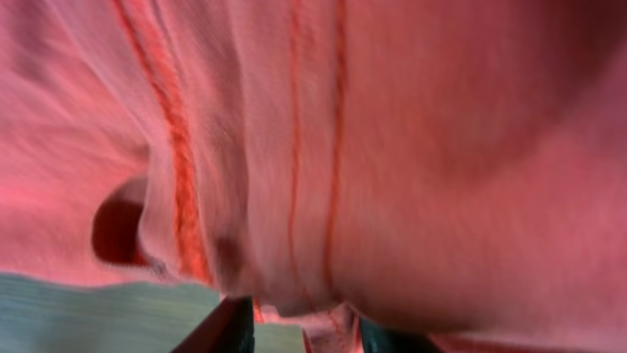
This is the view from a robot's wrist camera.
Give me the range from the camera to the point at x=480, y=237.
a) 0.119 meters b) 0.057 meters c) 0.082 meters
c
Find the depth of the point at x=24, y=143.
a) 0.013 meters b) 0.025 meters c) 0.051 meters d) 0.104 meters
d
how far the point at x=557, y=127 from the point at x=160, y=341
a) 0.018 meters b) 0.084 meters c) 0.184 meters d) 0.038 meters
c
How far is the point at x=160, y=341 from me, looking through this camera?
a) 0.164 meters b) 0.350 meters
a
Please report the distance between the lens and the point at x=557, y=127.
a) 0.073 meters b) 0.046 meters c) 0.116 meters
a
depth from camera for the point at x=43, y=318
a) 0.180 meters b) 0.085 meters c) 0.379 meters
a
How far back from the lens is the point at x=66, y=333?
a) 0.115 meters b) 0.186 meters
b
